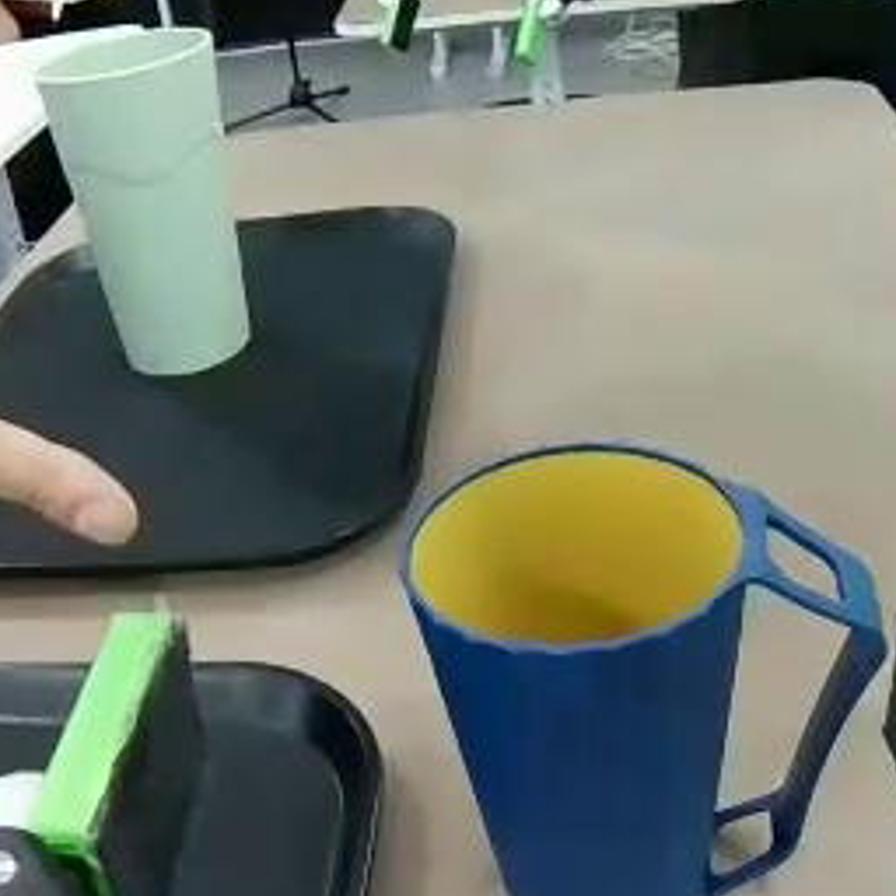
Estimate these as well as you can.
Operator: Is the mint-green cup the wrong answer to 'which is more to the right in this image, the mint-green cup or the blue mug?'
Format: JSON
Robot: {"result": "yes"}
Operator: After exchanging the positions of the blue mug and the mint-green cup, would the camera see the mint-green cup as the nearer of the two? Format: JSON
Robot: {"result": "yes"}
Operator: If a flashlight at the blue mug were aimed straight at the mint-green cup, which way across the photo would its beam point, left or right? Format: JSON
Robot: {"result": "left"}
Operator: If objects in the photo were listed from top to bottom, which of the blue mug or the mint-green cup would come later? Format: JSON
Robot: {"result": "the blue mug"}
